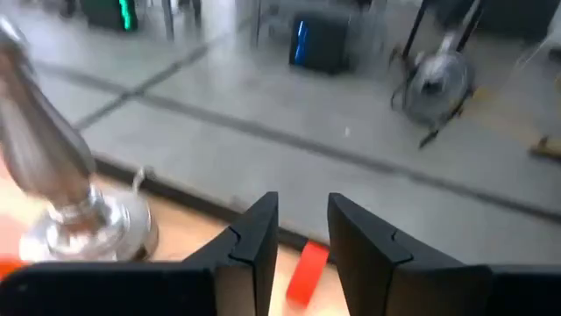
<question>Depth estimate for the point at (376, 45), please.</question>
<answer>318 centimeters</answer>
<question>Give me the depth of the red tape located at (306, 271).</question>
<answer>29 centimeters</answer>
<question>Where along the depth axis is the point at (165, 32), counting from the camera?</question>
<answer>310 centimeters</answer>
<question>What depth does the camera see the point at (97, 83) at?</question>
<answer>222 centimeters</answer>
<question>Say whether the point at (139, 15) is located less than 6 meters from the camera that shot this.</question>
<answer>yes</answer>
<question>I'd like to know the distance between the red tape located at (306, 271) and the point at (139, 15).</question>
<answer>366 centimeters</answer>
